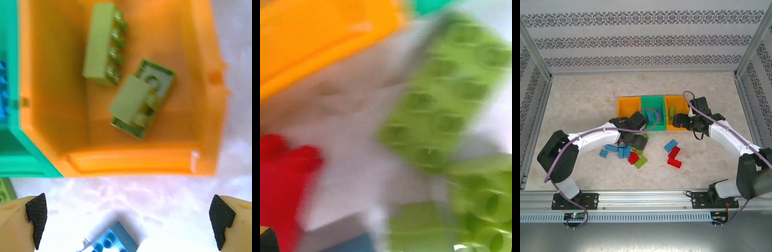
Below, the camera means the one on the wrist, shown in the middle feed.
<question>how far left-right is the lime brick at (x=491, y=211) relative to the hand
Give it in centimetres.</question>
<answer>3.8 centimetres to the right</answer>
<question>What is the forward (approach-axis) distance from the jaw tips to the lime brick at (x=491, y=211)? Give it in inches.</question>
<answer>1.0 inches</answer>
